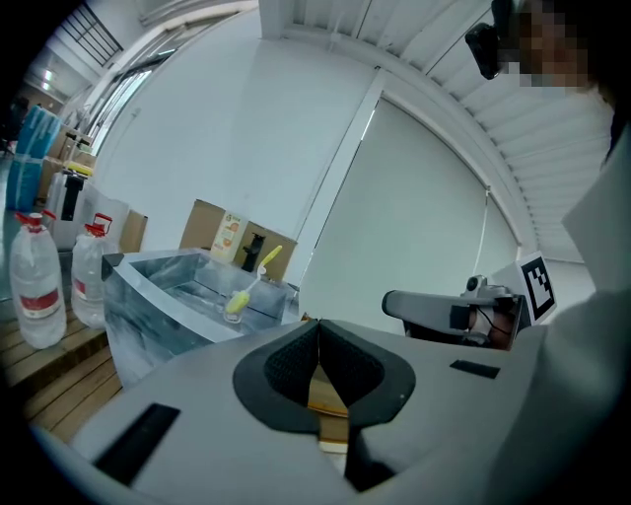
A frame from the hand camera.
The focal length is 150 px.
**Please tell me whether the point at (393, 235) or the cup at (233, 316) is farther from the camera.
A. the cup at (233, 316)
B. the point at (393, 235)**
B

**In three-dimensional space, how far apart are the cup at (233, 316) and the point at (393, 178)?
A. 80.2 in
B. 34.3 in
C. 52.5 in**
C

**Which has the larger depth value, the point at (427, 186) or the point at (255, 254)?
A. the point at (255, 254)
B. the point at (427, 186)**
B

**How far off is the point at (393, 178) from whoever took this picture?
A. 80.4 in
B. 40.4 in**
B

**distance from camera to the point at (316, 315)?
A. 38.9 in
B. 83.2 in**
A

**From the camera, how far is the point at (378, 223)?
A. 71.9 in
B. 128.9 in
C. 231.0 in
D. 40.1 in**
D

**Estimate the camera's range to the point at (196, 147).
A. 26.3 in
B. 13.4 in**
A

